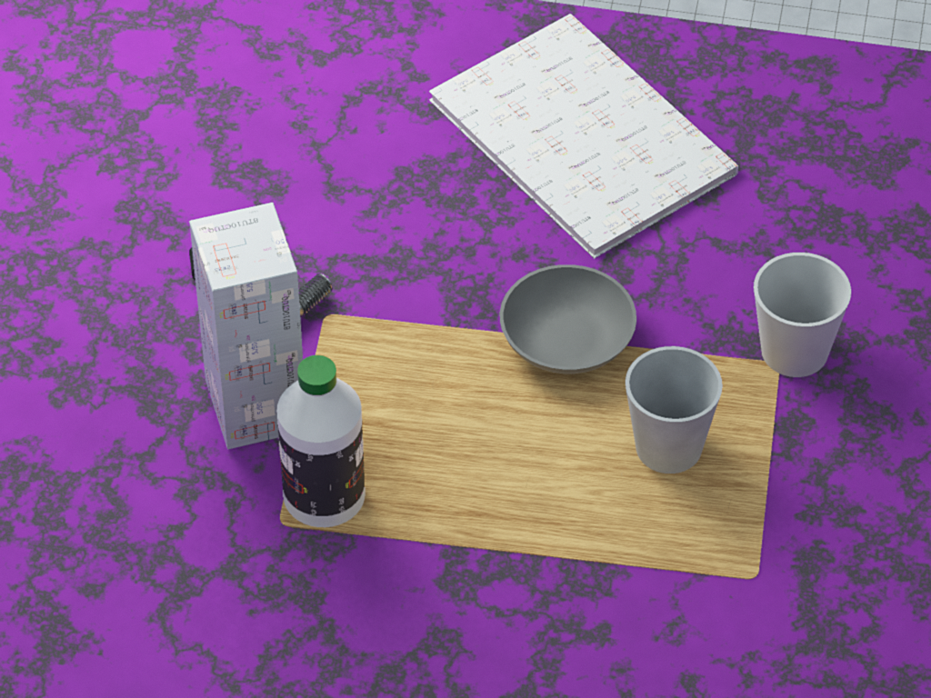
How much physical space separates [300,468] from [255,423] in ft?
0.34

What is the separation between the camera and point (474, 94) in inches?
113.76

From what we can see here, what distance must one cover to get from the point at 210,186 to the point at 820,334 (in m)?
0.56

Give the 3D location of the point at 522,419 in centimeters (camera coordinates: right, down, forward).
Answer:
(4.7, 5.8, 266.9)

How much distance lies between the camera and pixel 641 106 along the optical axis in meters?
2.88

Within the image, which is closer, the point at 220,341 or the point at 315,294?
the point at 220,341

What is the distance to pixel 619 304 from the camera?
272.3cm

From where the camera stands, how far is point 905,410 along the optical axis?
2.68 metres

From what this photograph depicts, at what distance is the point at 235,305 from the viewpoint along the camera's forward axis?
251.5cm

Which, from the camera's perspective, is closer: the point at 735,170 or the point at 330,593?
the point at 330,593

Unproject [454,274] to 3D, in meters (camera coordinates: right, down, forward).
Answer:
(-0.010, -0.064, 2.771)

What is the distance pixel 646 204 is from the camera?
280.5 cm

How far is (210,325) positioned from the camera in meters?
2.56

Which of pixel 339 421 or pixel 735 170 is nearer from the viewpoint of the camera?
pixel 339 421

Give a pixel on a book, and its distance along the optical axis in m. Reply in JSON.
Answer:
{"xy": [583, 134], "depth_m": 2.858}

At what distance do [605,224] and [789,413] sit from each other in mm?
248

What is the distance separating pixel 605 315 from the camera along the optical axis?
8.955ft

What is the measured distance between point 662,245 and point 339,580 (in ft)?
1.46
